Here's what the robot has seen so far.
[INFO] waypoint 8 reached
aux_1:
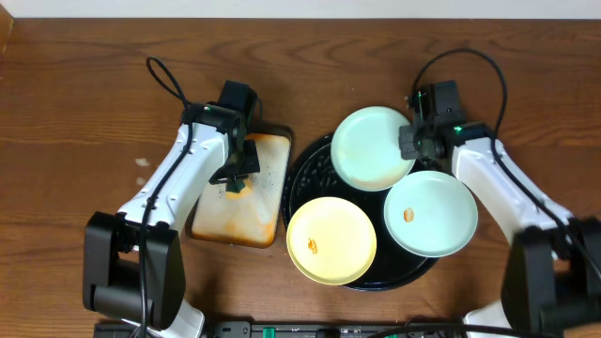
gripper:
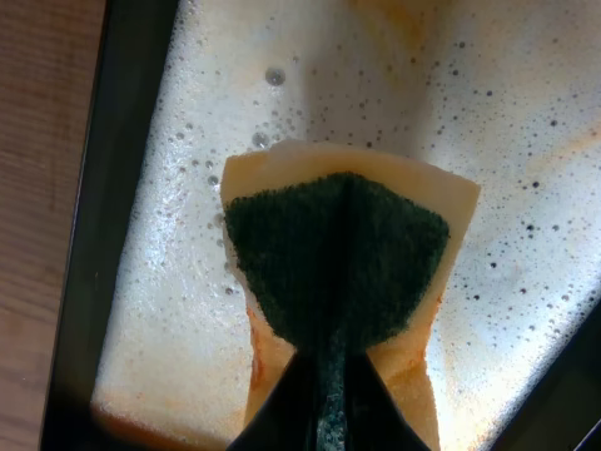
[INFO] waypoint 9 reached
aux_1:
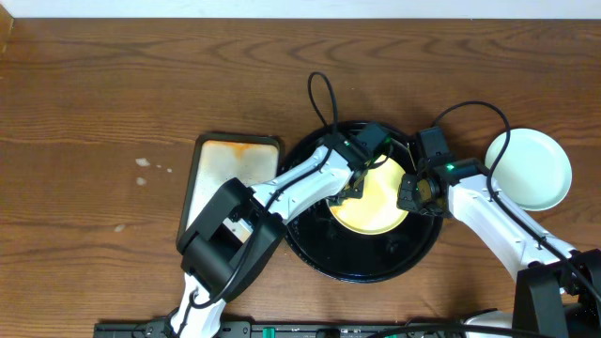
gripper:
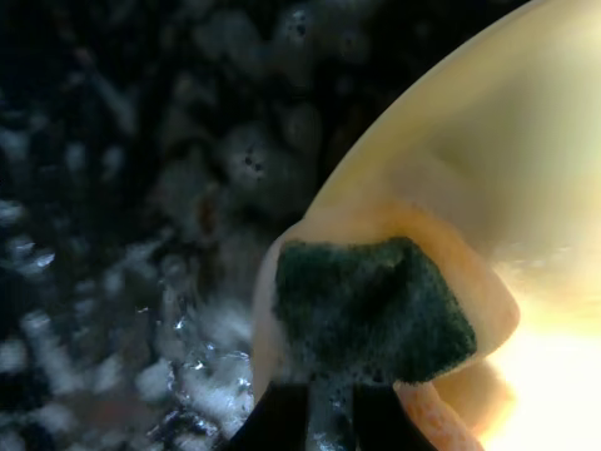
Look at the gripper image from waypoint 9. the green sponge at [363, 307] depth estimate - 8.0 cm
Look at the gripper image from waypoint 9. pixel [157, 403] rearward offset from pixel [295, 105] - 2.6 cm
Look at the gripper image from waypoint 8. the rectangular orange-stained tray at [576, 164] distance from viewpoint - 13.6 cm
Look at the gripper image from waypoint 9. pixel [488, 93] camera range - 8.2 cm
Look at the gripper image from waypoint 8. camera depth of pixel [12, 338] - 20.7 cm
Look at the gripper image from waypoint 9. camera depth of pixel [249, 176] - 9.6 cm
